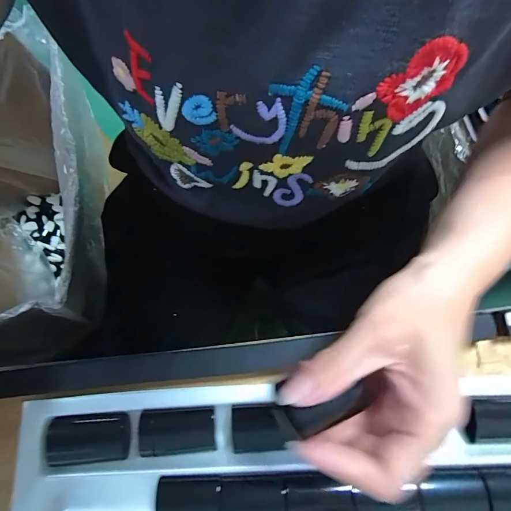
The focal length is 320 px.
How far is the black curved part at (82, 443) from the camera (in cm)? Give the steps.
Opposite edges: (44, 443), (130, 435)
Actual size ≈ 6.7 cm
Size in the image = √((130 - 44)² + (443 - 435)²) = 86 px
Depth = focal length · actual size / size in the image = 320 · 6.7 / 86 = 24.9 cm
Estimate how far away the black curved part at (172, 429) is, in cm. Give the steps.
Opposite edges: (138, 434), (214, 430)
Actual size ≈ 5.9 cm
Size in the image = √((214 - 138)² + (434 - 430)²) = 76 px
Depth = focal length · actual size / size in the image = 320 · 5.9 / 76 = 24.8 cm
